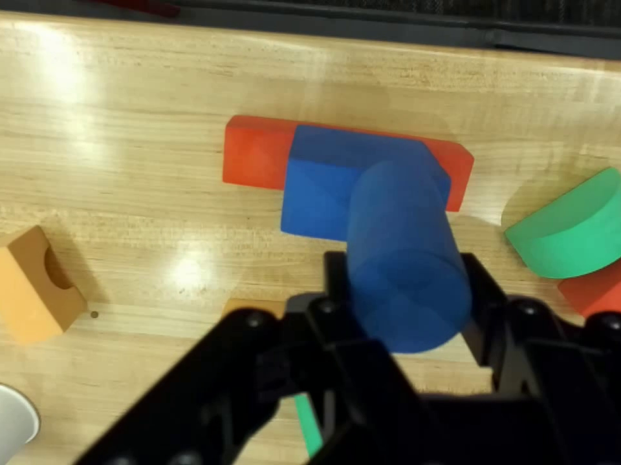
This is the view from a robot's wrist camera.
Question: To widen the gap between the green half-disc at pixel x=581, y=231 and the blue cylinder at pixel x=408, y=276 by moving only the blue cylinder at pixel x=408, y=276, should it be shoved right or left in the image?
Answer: left

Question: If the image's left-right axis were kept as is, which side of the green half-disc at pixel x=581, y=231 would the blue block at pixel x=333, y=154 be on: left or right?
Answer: left

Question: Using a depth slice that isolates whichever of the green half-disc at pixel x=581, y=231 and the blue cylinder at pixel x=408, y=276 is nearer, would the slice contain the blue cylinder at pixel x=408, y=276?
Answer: yes

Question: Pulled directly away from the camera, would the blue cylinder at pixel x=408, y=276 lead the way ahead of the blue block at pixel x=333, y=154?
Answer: no

